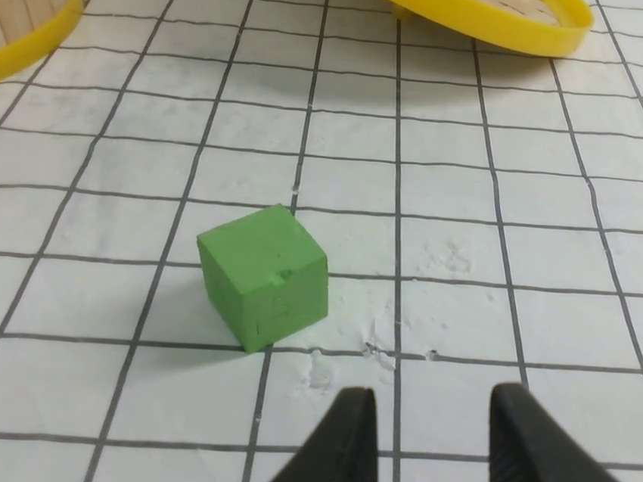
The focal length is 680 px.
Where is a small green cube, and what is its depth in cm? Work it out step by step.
Location: (262, 276)
Edge pixels: (238, 218), (295, 332)
Size in the image = √((295 − 238)² + (332 − 218)²) = 127 px
True size ≈ 4.7 cm
Distance from the camera = focal length × true size / size in the image = 680 × 4.7 / 127 = 25.2 cm
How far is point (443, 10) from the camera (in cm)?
34.1
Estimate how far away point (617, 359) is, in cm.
26.8
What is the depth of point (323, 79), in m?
0.39
